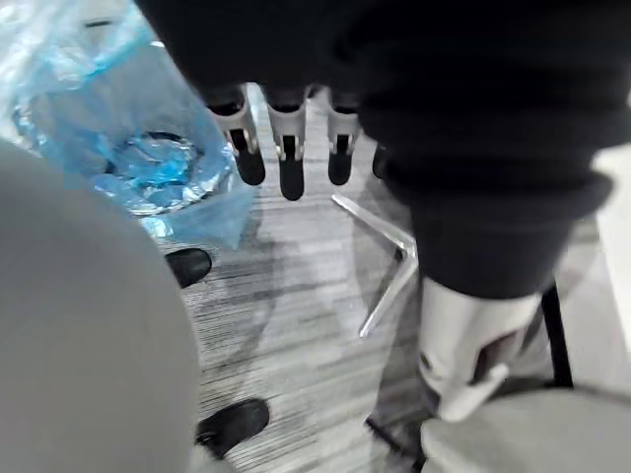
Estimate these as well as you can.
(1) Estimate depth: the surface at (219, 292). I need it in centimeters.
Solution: 57.2 cm
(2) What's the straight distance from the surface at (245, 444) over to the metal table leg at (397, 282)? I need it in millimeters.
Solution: 456 mm
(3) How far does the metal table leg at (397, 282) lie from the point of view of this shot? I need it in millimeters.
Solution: 696 mm
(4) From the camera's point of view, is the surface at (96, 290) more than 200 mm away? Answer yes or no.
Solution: no
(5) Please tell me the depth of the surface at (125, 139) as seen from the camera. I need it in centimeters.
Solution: 47.3 cm
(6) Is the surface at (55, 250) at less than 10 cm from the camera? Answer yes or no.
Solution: no
